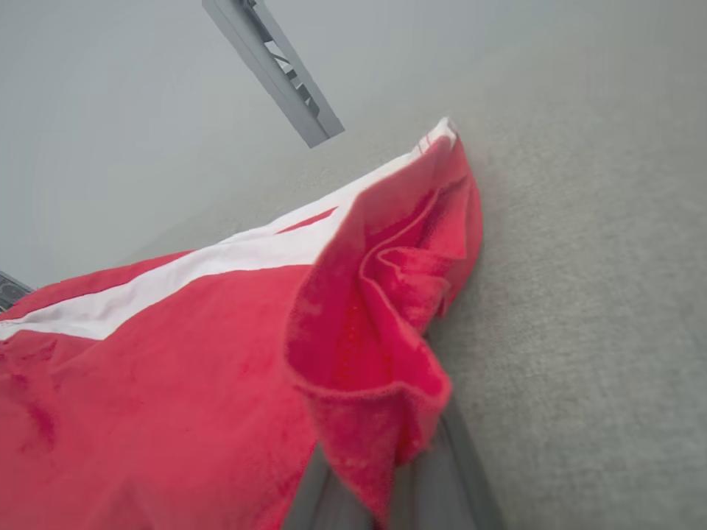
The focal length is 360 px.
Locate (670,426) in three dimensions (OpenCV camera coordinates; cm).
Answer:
(6.9, 3.5, 6.9)

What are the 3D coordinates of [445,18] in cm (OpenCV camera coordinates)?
(12.4, -33.2, 49.8)

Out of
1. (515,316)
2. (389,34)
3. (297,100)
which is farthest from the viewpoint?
(297,100)

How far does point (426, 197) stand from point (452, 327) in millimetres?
54

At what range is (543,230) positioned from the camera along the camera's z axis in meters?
0.126

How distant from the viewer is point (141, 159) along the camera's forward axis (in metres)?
0.704

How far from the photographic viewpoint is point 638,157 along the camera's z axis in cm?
12.7

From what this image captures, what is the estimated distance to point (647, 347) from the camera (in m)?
0.082

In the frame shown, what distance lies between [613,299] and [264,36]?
23.76 inches

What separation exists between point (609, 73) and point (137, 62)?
25.44 inches

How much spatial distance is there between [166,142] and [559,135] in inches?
26.73

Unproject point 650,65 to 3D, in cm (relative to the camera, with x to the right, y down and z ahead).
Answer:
(14.2, -9.6, 16.3)

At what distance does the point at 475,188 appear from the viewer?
0.153 metres

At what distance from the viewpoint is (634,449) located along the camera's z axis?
7.0cm

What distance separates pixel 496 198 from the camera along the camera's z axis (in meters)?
0.152

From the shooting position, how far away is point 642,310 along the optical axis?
0.291 ft

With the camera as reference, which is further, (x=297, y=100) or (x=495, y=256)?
(x=297, y=100)

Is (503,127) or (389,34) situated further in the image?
(389,34)

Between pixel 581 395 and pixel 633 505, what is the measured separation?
26 millimetres

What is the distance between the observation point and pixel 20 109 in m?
0.661

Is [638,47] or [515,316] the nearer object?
[515,316]

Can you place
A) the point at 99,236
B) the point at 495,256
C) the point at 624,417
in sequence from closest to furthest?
the point at 624,417 < the point at 495,256 < the point at 99,236

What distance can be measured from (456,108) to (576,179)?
12.9 centimetres
